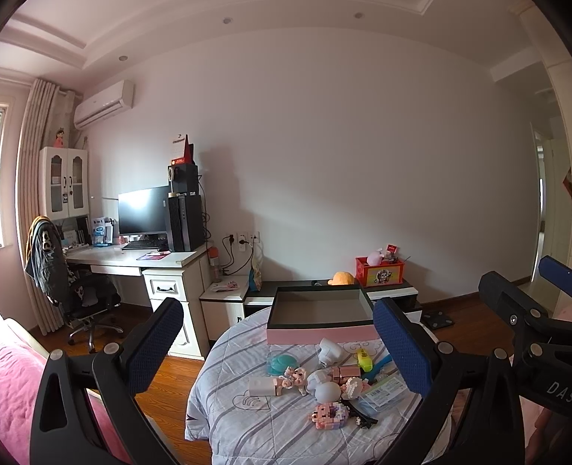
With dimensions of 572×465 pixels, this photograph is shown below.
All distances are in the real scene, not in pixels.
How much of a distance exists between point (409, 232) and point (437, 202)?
372 millimetres

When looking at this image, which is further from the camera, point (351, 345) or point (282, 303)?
point (282, 303)

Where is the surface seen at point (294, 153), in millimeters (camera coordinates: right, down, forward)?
(68, -571, 1602)

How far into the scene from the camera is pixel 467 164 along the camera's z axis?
5.093ft

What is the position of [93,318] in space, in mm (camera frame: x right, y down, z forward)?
(-1637, 747, 1343)

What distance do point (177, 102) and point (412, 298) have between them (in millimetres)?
2360

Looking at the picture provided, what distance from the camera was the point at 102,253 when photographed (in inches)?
54.80

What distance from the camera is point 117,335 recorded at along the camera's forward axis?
1.416 m

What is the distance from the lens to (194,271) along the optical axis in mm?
1347

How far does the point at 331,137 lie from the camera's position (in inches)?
62.16

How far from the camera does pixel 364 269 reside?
1.495 metres

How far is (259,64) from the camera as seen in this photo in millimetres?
1501

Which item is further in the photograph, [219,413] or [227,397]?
[227,397]

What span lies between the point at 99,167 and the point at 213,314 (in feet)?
6.052

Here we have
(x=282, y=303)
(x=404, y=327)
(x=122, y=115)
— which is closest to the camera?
(x=404, y=327)

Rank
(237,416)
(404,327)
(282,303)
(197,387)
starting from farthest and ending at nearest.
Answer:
(282,303), (197,387), (237,416), (404,327)

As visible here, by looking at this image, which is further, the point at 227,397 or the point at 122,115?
the point at 122,115

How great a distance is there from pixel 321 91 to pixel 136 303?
2.578 metres

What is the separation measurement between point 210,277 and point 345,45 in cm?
222.7

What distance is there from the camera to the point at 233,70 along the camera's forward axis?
4.958 feet

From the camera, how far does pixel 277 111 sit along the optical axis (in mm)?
1561

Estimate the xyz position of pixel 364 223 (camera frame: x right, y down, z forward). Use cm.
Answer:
(58.7, -7.0, 165.5)

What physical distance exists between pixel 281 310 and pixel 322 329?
19.5 centimetres
